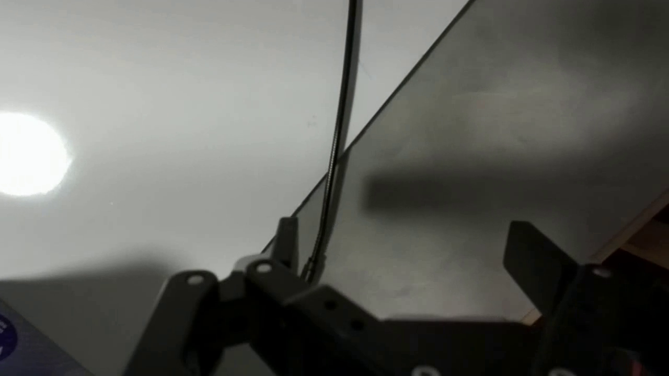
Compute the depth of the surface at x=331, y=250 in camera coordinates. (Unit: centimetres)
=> 22.2 centimetres from the camera.
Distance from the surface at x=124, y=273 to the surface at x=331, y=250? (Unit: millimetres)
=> I'd say 117 millimetres.
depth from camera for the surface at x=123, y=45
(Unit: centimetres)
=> 18.9 centimetres.
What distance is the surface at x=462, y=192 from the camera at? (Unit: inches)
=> Maybe 8.6 inches.
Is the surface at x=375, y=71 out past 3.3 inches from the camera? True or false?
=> True.
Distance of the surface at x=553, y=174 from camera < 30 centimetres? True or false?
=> True.
